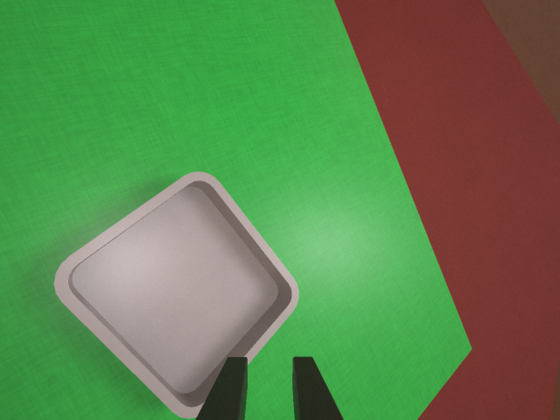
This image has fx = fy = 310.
Given pixel 281,52 and the tray seen at 179,290, return the one closer to the camera.
the tray seen at 179,290
Given pixel 456,43 and pixel 134,381, return the one closer to the camera.
pixel 134,381
Given pixel 199,220 and pixel 421,315, return the one closer to the camera.
pixel 199,220
